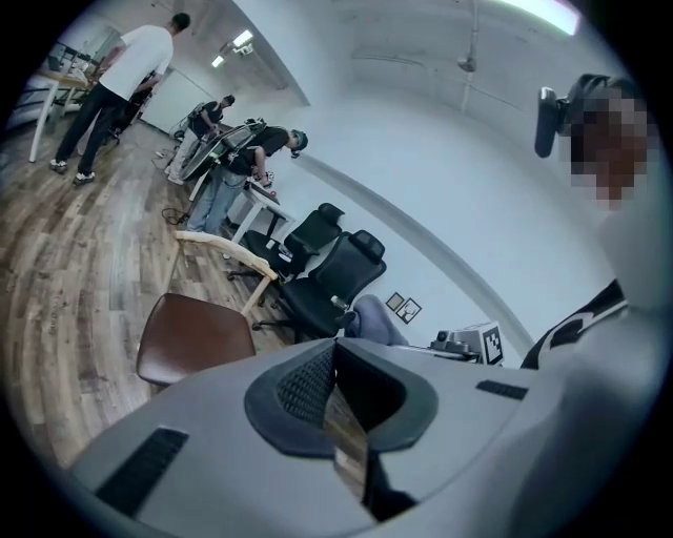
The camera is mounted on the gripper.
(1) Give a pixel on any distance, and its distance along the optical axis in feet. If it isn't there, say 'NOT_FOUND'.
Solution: NOT_FOUND
(2) Work out how far the spot at pixel x=398, y=209 is from the spot at pixel x=258, y=158. Give it in feet.
Solution: 4.3 feet
(3) Find any seat and give the pixel. If it isn't there, say 'NOT_FOUND'.
Solution: x=195, y=336
(4) Please report the distance between the lens and the spot at pixel x=203, y=250. Give it in feet.
Solution: 4.3 feet
